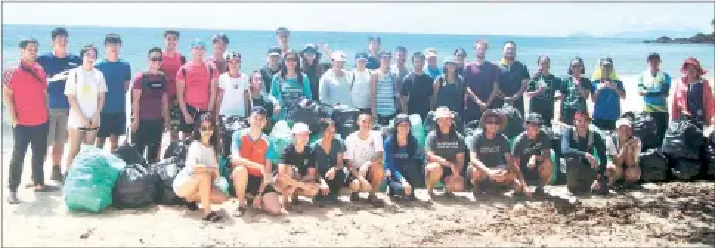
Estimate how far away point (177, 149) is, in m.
6.83
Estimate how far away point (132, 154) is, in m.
6.77
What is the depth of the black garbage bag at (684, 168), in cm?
794.1
